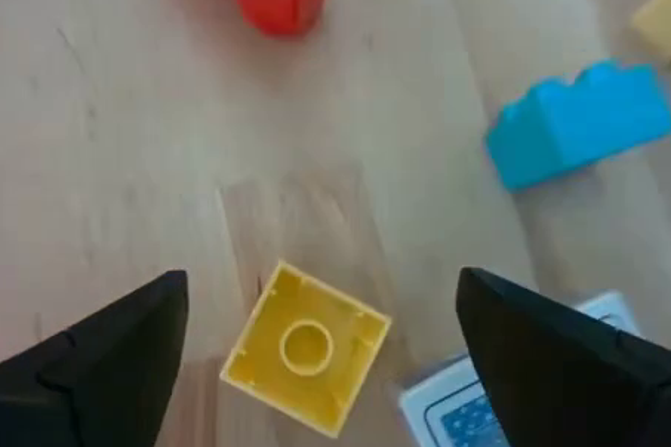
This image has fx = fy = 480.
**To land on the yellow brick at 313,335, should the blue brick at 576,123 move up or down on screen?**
down

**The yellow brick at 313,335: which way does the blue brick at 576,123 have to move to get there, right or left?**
left

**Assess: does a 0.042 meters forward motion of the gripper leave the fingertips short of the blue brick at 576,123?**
No.

